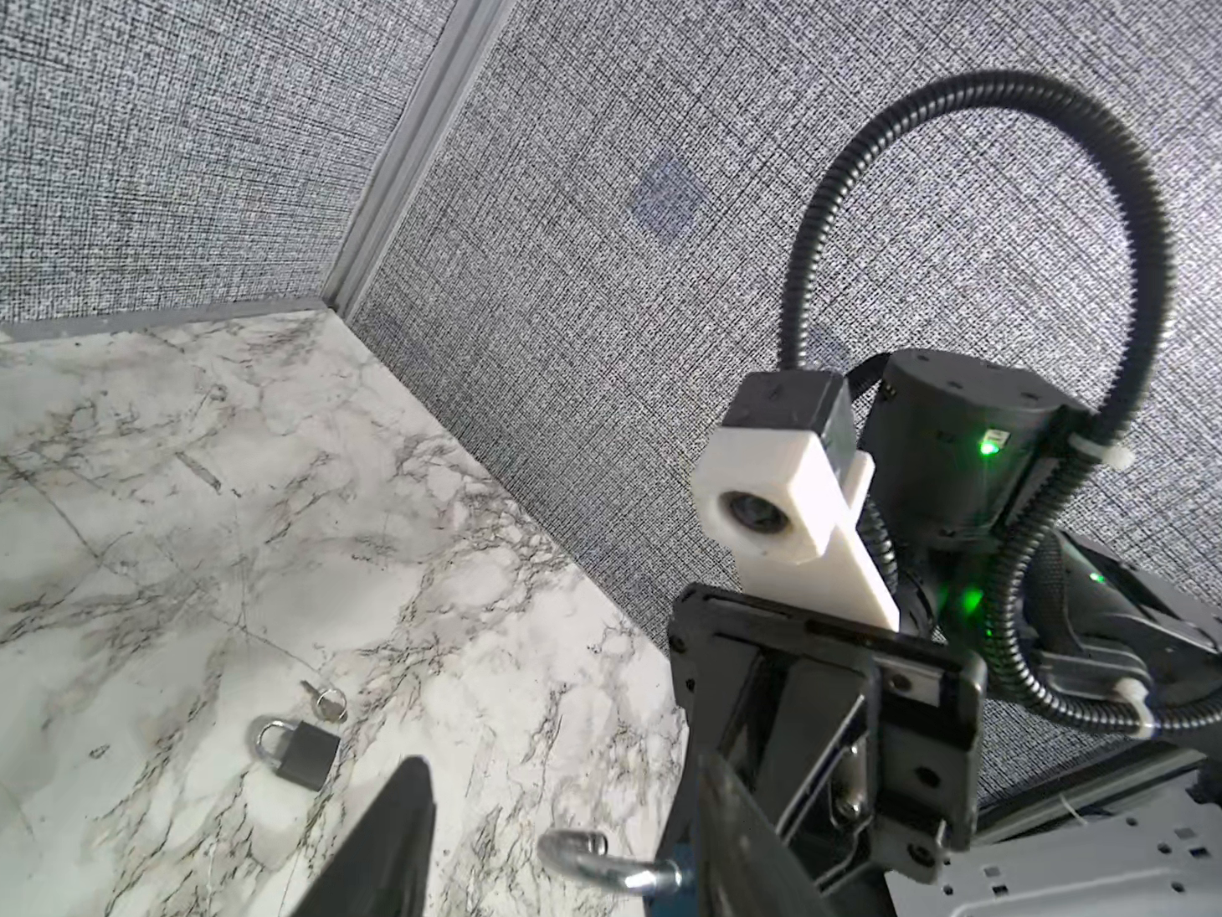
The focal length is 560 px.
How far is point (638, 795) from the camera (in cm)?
51.3
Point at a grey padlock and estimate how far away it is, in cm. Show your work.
Pixel: (303, 757)
Endpoints: (256, 734), (331, 766)
Size in pixels = sqrt((331 - 256)^2 + (766 - 734)^2) = 82 px
True size: about 5.1 cm
Distance = focal length * true size / size in pixels = 560 * 5.1 / 82 = 34.8 cm
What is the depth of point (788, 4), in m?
0.522
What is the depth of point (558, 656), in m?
0.564
